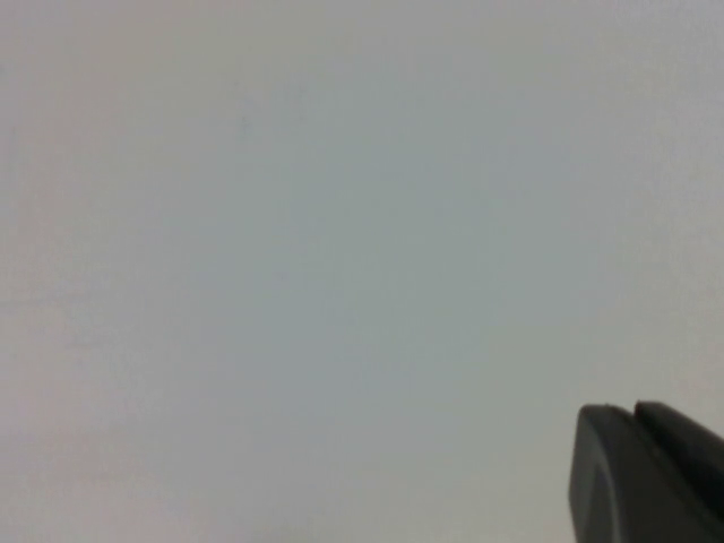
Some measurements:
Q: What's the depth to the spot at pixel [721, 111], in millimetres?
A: 332 millimetres.
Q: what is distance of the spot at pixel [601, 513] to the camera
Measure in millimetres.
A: 93 millimetres.
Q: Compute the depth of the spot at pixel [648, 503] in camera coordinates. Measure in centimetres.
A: 7.9 centimetres.
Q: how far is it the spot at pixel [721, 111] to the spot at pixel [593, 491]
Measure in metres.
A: 0.294 metres.
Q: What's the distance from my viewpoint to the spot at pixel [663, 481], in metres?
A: 0.084 metres.
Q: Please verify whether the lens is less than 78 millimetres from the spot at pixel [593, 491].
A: No.
